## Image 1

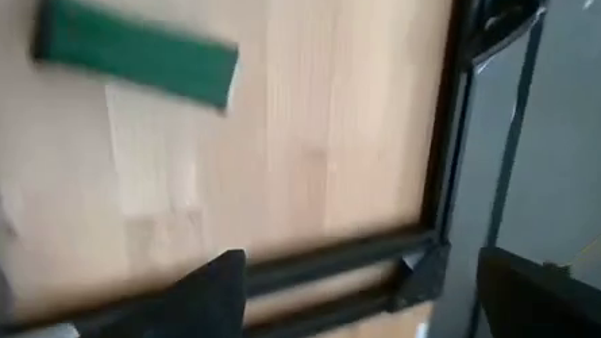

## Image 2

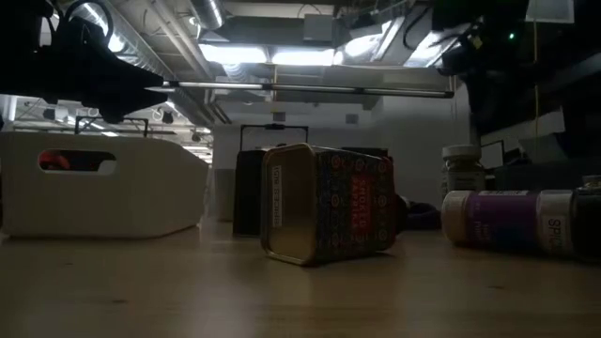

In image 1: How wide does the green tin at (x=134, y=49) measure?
about 2.6 centimeters
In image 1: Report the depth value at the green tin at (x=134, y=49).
about 18.0 centimeters
